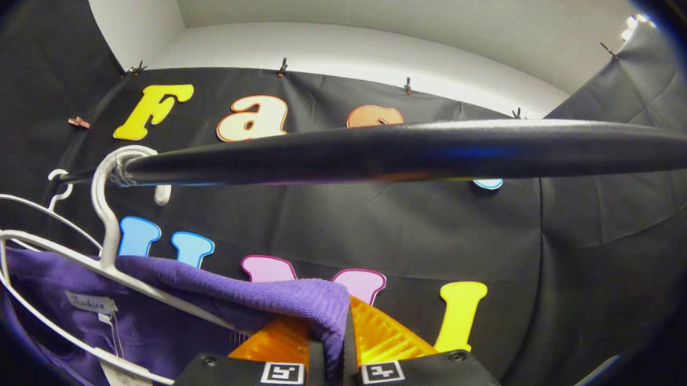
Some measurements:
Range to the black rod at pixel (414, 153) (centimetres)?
around 5.3 centimetres

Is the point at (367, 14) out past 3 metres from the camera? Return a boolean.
false

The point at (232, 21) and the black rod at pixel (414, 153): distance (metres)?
around 2.528 metres

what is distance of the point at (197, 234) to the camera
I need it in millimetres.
around 520 millimetres

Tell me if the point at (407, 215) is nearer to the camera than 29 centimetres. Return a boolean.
false

